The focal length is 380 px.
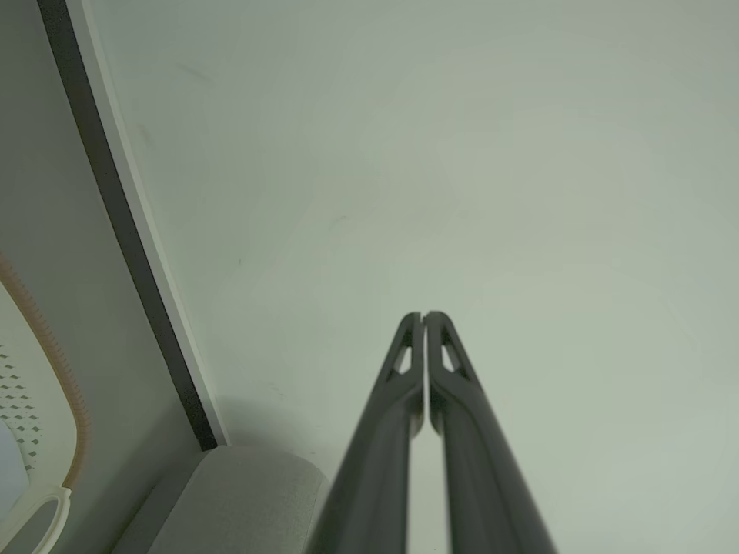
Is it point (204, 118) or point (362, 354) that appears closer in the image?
point (204, 118)

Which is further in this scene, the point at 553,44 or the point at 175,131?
the point at 175,131

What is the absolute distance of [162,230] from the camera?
658 mm

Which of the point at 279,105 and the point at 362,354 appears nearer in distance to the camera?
the point at 279,105

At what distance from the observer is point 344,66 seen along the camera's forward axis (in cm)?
51.5

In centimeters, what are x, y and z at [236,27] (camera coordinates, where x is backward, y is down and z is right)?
(-51.3, -32.4, -17.0)

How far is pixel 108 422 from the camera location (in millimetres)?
645

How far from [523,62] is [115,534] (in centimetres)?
96.9

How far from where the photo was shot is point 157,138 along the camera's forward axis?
1.939 ft

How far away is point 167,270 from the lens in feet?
2.254

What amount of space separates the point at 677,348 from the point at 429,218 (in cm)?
53.7

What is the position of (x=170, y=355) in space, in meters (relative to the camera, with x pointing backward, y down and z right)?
(-0.775, 0.155, -0.388)

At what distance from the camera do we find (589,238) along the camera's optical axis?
571 mm

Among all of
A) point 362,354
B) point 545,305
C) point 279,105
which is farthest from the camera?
point 362,354

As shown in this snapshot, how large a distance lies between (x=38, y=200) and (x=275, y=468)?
1.789ft

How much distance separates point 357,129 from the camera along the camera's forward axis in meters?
0.548

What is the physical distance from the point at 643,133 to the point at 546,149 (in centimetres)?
14.0

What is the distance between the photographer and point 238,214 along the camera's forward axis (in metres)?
0.628

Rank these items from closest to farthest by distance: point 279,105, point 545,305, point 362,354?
point 279,105 → point 545,305 → point 362,354

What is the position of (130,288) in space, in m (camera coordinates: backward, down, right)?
(-0.698, 0.022, -0.414)

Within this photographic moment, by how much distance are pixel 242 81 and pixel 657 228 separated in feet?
2.165

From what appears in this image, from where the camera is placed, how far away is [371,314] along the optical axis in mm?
684

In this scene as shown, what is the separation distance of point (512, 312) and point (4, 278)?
0.648 m
